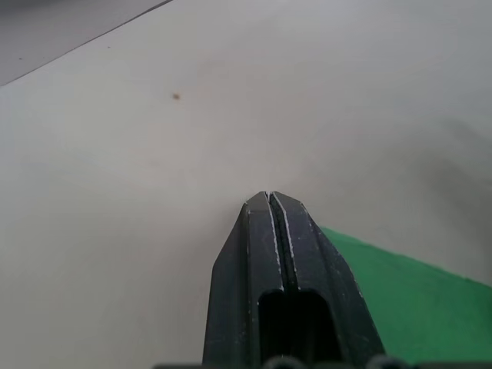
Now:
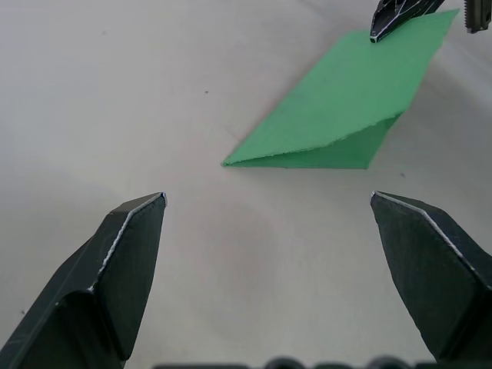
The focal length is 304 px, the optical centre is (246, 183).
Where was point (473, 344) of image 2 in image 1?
on the gripper
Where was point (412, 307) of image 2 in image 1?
on the gripper
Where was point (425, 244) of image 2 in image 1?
on the gripper
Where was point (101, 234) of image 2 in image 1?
on the gripper
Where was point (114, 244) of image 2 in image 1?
on the gripper
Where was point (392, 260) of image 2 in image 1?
on the gripper
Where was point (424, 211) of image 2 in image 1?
on the gripper
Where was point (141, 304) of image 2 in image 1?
on the gripper
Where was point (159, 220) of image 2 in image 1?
on the gripper
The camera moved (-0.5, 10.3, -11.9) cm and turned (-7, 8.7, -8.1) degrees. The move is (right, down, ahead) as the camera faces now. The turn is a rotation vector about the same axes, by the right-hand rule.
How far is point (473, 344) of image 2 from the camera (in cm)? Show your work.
Match in image 1: it moves with the camera, so can't triangulate
Estimated depth ≈ 6.0 cm
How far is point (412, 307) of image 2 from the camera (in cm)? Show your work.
Match in image 1: it moves with the camera, so can't triangulate
Estimated depth ≈ 7.7 cm
